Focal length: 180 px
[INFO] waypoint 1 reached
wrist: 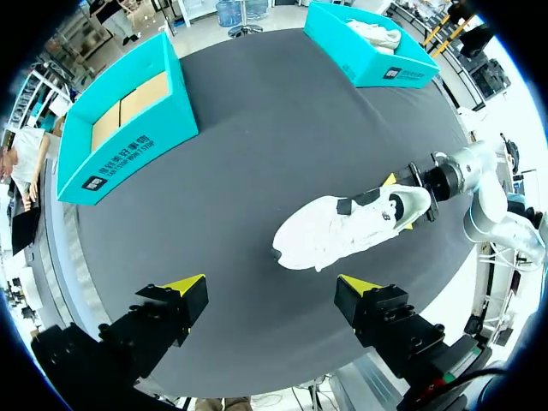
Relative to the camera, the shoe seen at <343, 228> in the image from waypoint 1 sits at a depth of 255 millimetres.
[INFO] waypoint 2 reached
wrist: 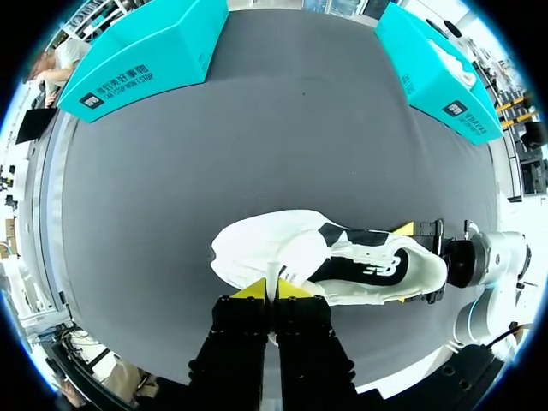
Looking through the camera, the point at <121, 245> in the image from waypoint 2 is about 241 millimetres away.
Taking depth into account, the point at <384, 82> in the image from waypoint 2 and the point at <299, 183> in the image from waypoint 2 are 294 millimetres apart.
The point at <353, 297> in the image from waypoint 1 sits 80 millimetres from the camera.
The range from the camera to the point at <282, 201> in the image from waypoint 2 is 243 millimetres.
